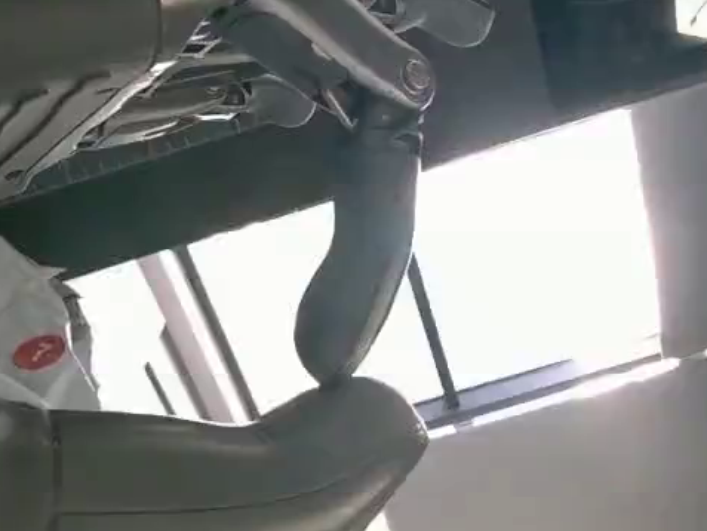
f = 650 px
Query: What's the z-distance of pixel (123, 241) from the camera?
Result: About 0.32 m.
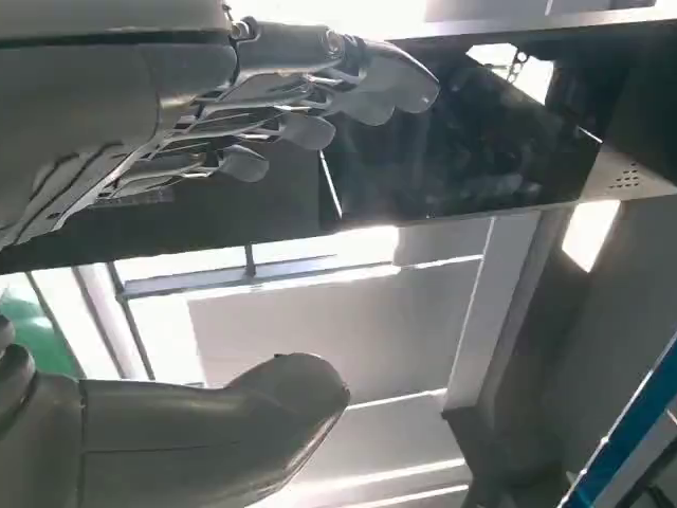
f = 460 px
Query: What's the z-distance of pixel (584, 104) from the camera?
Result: About 0.37 m.
